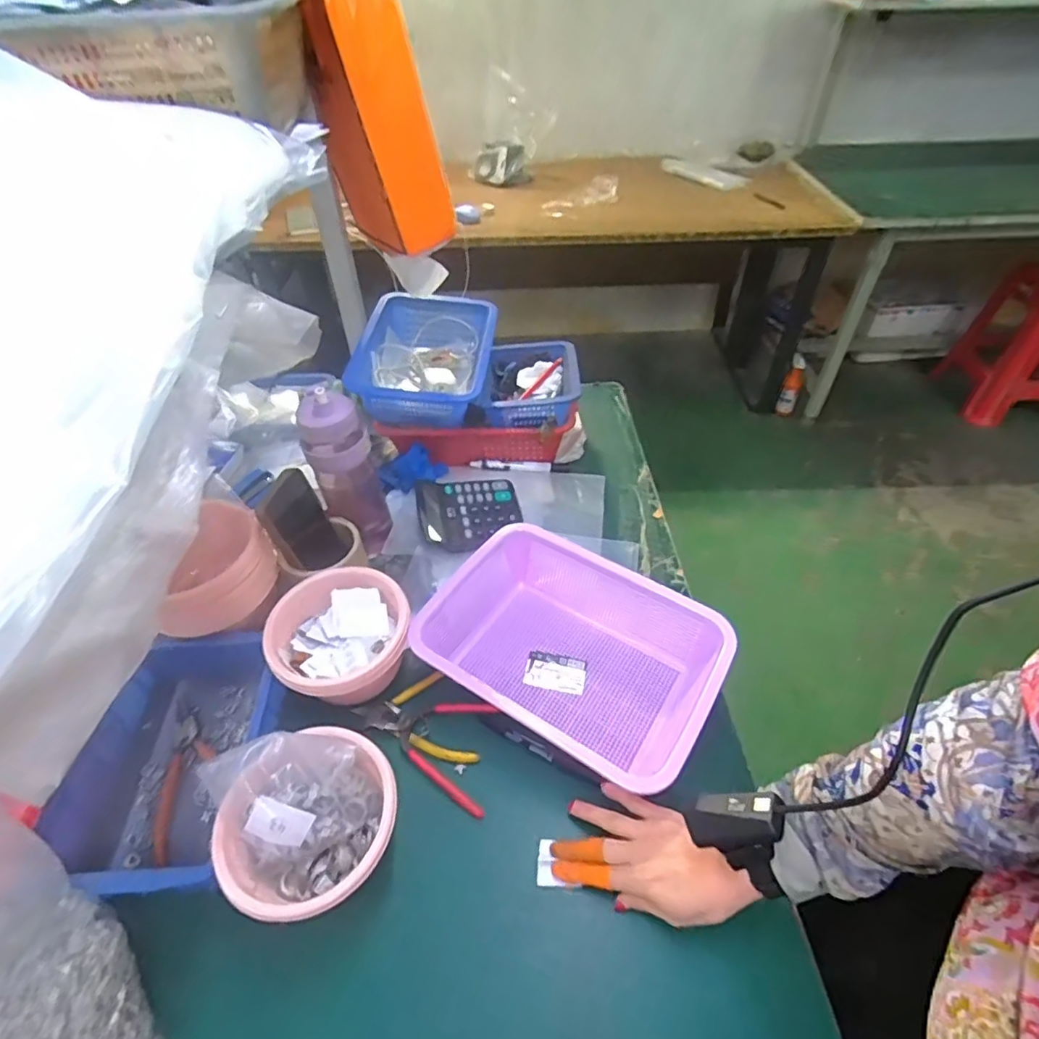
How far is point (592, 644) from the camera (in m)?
0.608
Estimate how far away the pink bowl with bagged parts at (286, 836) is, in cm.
52.3
